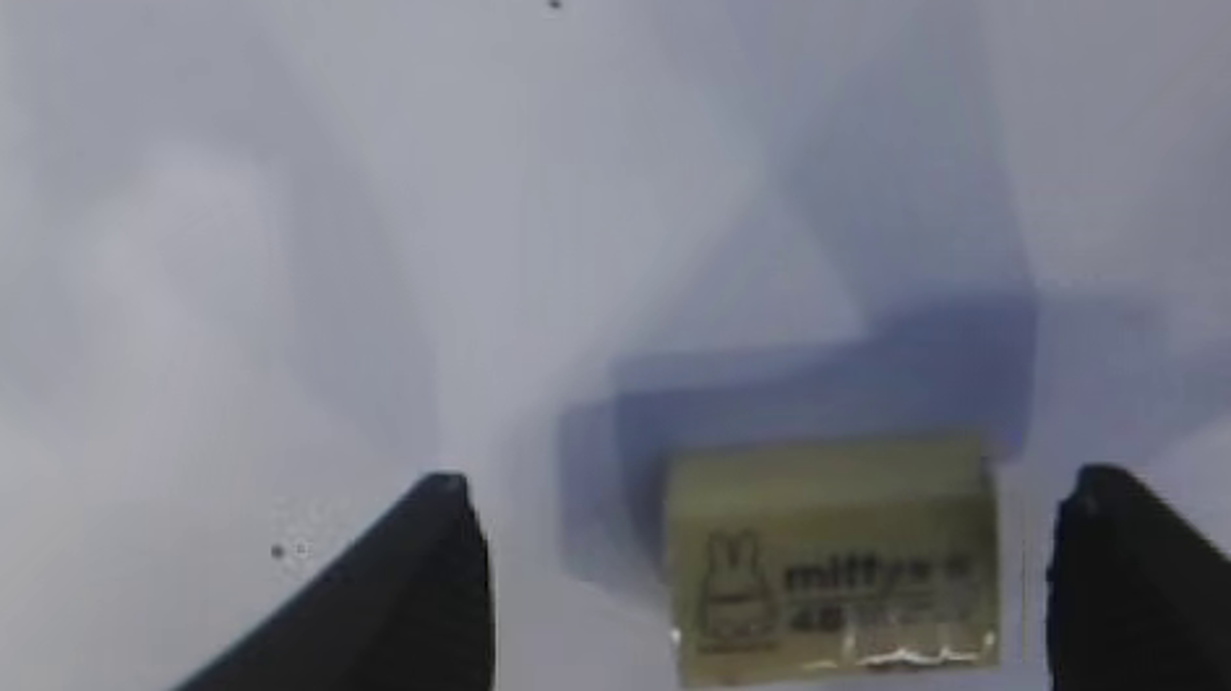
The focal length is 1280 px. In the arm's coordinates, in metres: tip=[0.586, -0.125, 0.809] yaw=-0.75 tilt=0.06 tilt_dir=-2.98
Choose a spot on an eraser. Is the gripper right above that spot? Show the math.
Eraser: pixel (833, 595)
Spot straight below the gripper: (765, 508)
Error right in the image ≈ 0.007 m
Error up in the image ≈ -0.009 m
Image right, in the arm's axes = (cos(yaw), sin(yaw)) = (cos(-0.75), sin(-0.75)) = (0.732, -0.682)
Image up, in the arm's axes = (-sin(yaw), cos(yaw)) = (0.682, 0.732)
Move = error right * image right + error up * image up = 0.007 * (0.732, -0.682) + (-0.009) * (0.682, 0.732) = (-0.001, -0.011) m
New position = tip + move = (0.586, -0.125) + (-0.001, -0.011) = (0.585, -0.136) m
Length of the move = sqrt((-0.001)^2 + (-0.011)^2) = 0.011 m
Lined up (within 0.02 m)? 0.011 < 0.02, so yes
